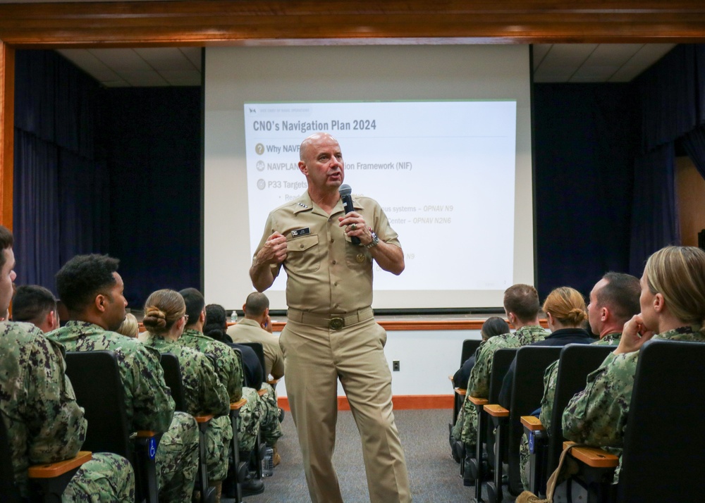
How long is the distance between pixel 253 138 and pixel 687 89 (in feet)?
14.0

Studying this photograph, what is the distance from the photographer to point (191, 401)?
8.14ft

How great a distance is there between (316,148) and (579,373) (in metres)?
1.17

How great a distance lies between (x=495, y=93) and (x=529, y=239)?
1435 millimetres

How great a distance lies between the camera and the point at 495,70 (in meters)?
6.16

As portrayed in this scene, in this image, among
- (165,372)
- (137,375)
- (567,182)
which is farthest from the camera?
(567,182)

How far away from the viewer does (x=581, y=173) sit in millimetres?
7828

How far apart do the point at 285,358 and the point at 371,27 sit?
375 centimetres

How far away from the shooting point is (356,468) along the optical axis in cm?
370

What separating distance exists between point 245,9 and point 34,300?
11.9 feet

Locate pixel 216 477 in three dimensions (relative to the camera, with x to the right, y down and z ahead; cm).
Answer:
(-57, 95, 269)

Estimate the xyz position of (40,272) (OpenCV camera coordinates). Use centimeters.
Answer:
(-321, 22, 658)

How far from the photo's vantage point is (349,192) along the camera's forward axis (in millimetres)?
2273

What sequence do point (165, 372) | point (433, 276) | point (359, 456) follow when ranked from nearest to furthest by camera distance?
point (165, 372), point (359, 456), point (433, 276)

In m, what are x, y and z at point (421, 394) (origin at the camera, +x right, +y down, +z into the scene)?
(0.63, 1.29, 5.79)

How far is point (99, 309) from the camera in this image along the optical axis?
1986 mm

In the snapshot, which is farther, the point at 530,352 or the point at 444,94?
the point at 444,94

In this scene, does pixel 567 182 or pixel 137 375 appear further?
pixel 567 182

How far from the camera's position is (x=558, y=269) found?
7875 mm

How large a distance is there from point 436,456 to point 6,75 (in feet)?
15.0

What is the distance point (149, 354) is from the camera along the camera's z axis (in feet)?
6.48

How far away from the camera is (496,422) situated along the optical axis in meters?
2.55
